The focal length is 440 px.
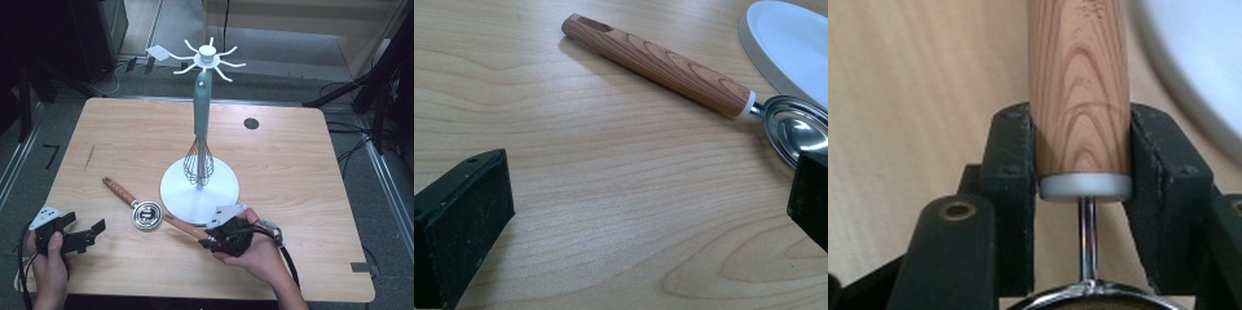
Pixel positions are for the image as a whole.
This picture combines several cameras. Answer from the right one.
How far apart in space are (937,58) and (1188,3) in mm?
87

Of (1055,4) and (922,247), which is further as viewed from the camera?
(1055,4)

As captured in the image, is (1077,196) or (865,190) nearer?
(1077,196)

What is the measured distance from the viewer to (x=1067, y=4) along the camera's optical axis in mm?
99

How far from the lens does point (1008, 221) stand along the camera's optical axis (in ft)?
0.257

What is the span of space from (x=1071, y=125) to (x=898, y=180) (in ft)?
0.244

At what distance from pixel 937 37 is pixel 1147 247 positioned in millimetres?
110

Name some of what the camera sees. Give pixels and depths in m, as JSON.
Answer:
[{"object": "wooden handle", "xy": [1077, 27], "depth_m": 0.097}]

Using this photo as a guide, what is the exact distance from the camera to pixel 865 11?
0.165 m

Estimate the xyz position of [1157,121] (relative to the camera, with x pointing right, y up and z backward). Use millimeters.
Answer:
(26, 7, -93)

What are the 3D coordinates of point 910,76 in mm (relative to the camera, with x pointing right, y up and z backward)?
(-43, 27, -155)

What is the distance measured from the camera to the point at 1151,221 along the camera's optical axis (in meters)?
0.081

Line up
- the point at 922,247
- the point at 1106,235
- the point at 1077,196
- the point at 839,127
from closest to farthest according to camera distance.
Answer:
the point at 922,247
the point at 1077,196
the point at 1106,235
the point at 839,127

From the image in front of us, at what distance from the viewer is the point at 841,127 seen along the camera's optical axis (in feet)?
0.499

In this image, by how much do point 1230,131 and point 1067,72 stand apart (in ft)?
0.201

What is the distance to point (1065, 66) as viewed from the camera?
0.314ft

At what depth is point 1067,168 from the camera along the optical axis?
0.300ft

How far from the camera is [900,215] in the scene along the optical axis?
14.1 centimetres
